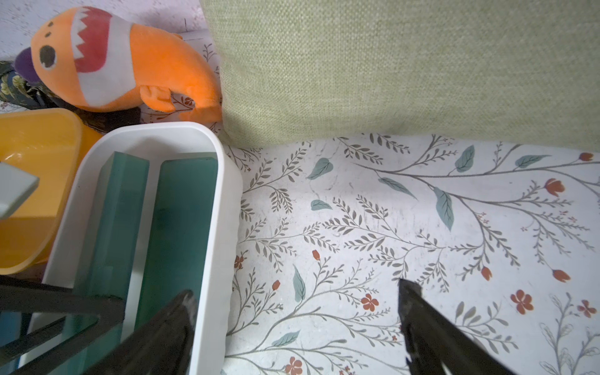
Q1. How far does the spot at (378, 290) lie from the point of view of this shot?
[A] 202mm [B] 101mm
A1. A

Q2. Tell me how far into the scene the spot at (509, 79) sits, measured from the camera.
[A] 467mm [B] 869mm [C] 135mm [D] 251mm
A2. C

Q3. distance camera the spot at (380, 147)
[A] 235mm [B] 514mm
A3. A

Q4. From where this photo was taken, how far away is the spot at (352, 16)?
[A] 57mm [B] 120mm
A4. B

Q5. The spot at (248, 115) closer than 400mm to the lens?
[A] Yes [B] No
A5. A

Q6. Estimate the camera's range to the spot at (399, 330).
[A] 368mm [B] 192mm
A6. B

Q7. the camera and the spot at (288, 222) more than 110mm apart?
[A] Yes [B] No
A7. A

Q8. How far is the spot at (248, 115) away from the spot at (378, 290)?
[A] 438mm [B] 635mm [C] 302mm [D] 208mm
A8. D

